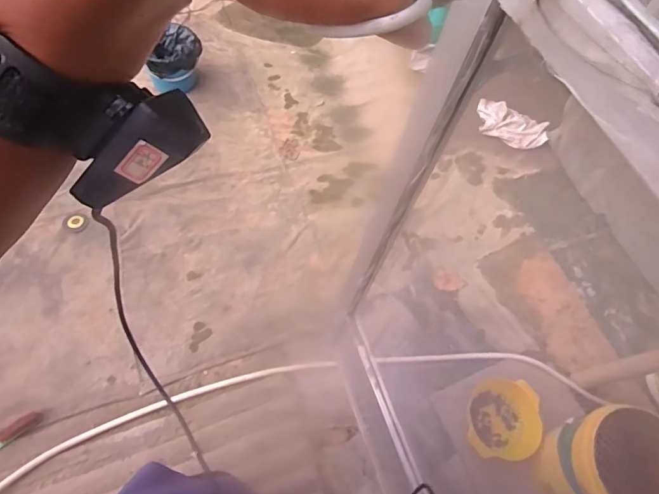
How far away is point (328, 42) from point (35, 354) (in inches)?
75.63

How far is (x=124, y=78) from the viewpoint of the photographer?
19.9 centimetres

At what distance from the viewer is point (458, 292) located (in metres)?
1.67

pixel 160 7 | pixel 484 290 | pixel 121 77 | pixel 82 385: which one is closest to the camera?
pixel 160 7

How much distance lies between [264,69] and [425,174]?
1030mm

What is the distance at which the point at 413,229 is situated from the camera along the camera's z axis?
5.946ft

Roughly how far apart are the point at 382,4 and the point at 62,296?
1768mm

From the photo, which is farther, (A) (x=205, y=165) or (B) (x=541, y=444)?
(A) (x=205, y=165)

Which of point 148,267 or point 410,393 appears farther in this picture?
point 148,267

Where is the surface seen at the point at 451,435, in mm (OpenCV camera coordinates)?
(384, 590, 1369)

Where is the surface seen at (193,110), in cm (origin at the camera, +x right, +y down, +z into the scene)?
(-6.6, -6.7, 20.3)

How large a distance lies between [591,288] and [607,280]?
2.71 inches

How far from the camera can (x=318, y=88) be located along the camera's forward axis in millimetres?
2142

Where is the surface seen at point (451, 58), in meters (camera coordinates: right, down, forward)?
(0.584, -0.901, 1.940)

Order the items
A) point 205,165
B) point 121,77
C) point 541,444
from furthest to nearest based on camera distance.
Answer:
point 205,165 → point 541,444 → point 121,77

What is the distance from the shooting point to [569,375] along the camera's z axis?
1487 mm

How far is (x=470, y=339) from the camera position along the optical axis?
155.0 cm

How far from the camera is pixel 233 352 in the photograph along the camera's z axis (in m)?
1.54

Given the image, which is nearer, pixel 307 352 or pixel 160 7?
pixel 160 7

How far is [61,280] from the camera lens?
161.4cm

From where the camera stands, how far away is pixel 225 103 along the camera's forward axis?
205.6 cm

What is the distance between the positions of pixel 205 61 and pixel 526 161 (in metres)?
1.64

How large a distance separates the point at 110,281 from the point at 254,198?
25.47 inches
